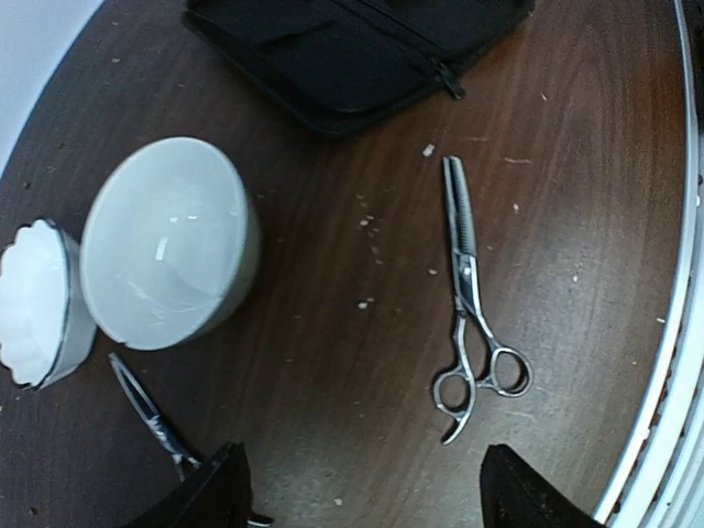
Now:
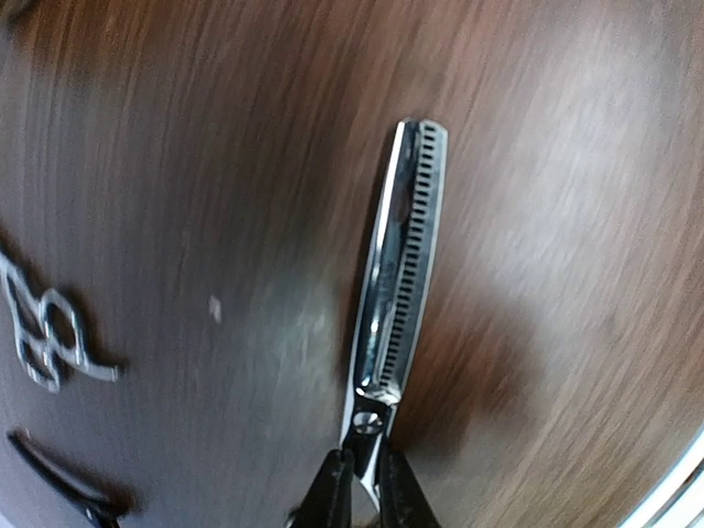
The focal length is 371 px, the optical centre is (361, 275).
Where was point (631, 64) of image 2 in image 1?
[520, 415]
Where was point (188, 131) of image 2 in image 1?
[335, 431]
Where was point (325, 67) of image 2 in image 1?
[397, 419]
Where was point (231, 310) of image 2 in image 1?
[344, 503]
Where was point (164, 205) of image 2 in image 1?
[318, 457]
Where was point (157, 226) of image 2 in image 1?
[312, 465]
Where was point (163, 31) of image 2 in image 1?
[323, 381]
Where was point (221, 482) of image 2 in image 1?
out of view
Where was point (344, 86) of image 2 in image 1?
[404, 428]
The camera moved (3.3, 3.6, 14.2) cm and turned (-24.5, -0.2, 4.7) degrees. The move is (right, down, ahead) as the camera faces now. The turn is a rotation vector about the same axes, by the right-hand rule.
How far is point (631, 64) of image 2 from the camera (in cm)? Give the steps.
Same point in image 1: (520, 415)
Lens distortion: too large to triangulate
Depth by eye ≈ 5.9 cm
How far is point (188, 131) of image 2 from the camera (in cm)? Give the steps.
Same point in image 1: (335, 431)
Lens distortion: too large to triangulate
Depth by eye ≈ 8.1 cm
